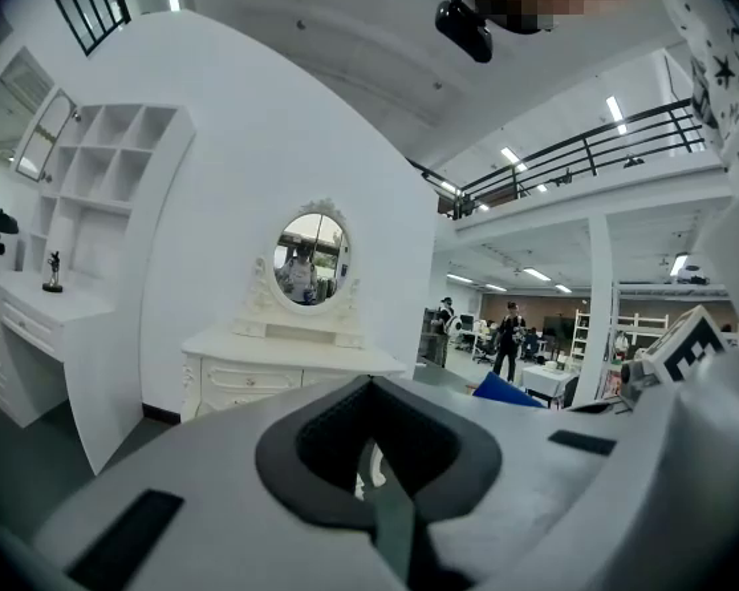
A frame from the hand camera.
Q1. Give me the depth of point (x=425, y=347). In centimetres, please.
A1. 426.6 cm

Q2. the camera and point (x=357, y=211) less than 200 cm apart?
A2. yes

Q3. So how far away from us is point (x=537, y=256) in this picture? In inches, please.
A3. 154.9 in

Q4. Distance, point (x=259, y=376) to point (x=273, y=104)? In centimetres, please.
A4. 164.1 cm

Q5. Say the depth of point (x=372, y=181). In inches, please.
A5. 50.5 in

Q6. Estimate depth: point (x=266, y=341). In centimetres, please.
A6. 88.4 cm

